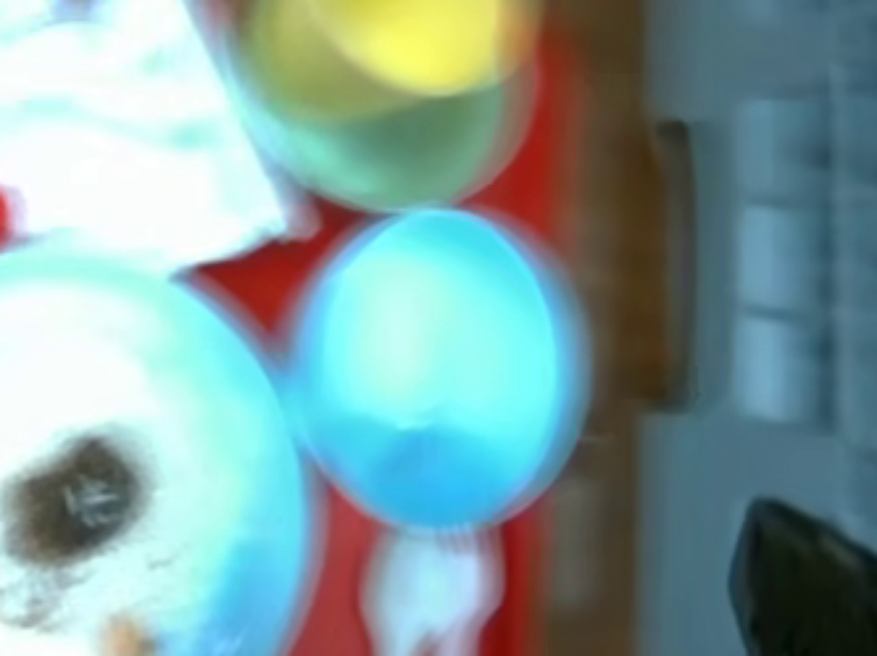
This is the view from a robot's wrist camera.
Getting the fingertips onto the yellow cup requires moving 0.022m right, 0.014m up and 0.222m forward.
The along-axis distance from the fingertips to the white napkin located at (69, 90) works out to 0.207m.
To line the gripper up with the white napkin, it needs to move 0.085m left.
